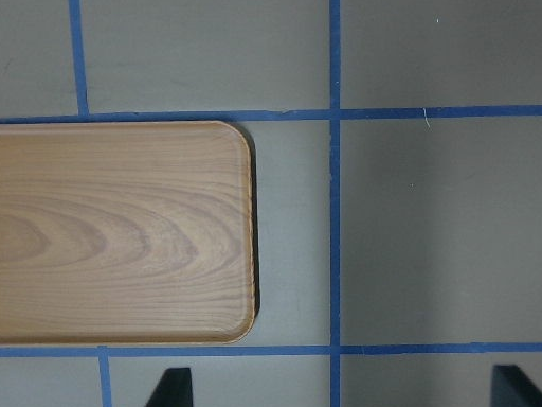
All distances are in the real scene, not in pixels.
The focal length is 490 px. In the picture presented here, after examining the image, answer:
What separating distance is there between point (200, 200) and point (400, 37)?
9.77 inches

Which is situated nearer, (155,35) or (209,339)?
(155,35)

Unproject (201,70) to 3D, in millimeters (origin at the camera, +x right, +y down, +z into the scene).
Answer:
(-66, -127, 472)

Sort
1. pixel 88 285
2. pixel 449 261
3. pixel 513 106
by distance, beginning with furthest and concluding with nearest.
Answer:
pixel 88 285, pixel 449 261, pixel 513 106

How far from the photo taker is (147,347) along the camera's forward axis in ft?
1.71

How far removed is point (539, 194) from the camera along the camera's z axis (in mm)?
465

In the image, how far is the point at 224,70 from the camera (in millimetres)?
470

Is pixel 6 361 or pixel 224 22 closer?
pixel 224 22

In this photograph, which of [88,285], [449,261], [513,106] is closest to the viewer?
[513,106]

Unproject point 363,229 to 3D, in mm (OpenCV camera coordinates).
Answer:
(93, 26, 484)

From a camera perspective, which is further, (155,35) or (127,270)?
(127,270)

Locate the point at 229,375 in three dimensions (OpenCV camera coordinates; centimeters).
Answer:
(-4.4, 18.1, 52.1)

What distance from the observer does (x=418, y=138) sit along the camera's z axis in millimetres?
466

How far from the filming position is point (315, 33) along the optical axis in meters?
0.46

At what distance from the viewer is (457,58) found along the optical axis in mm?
451

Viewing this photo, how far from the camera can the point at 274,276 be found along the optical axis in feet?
1.64

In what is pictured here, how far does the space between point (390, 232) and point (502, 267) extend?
0.390 feet

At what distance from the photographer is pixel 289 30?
1.507 feet

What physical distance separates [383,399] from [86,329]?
0.32 m

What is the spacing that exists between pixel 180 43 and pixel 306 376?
35.8 centimetres

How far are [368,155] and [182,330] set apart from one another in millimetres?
261

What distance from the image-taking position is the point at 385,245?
48.5cm

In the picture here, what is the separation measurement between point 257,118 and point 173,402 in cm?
37.1
